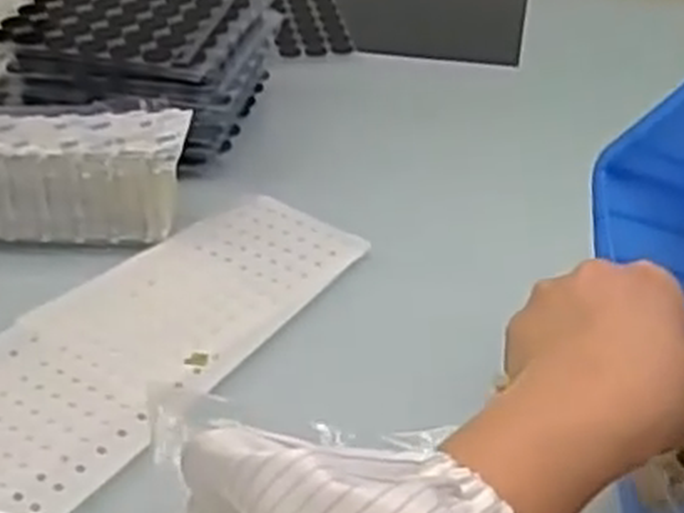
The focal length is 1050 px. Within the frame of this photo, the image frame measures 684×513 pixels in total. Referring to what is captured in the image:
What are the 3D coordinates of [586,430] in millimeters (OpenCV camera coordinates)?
(71, 51, 301)

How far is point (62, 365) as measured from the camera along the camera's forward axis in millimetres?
585

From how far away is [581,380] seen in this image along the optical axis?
315mm

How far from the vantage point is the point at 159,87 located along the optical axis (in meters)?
0.702

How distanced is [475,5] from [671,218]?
1.671ft

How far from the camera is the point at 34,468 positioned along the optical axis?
0.523 m

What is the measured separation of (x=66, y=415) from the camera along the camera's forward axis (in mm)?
553

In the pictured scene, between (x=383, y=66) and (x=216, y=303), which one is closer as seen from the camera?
(x=216, y=303)

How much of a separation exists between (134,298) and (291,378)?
0.435ft

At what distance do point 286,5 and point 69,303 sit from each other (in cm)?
46.2

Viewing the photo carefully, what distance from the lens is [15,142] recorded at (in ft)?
2.185

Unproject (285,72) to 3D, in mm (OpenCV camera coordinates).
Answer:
(-48, -157, 894)

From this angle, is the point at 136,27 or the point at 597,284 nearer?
the point at 597,284

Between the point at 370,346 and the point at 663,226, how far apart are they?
0.559ft

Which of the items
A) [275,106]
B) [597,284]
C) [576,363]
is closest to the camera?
[576,363]

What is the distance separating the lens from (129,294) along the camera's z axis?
631 mm

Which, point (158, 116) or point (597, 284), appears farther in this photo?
point (158, 116)

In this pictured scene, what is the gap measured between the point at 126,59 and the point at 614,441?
50.4 cm

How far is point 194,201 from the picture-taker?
29.45 inches

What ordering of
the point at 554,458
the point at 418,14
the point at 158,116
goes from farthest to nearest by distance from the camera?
1. the point at 418,14
2. the point at 158,116
3. the point at 554,458

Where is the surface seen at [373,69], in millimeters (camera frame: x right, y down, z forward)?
(28, -162, 908)

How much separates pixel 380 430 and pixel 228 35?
1.163 feet

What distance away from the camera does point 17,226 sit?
2.249 ft
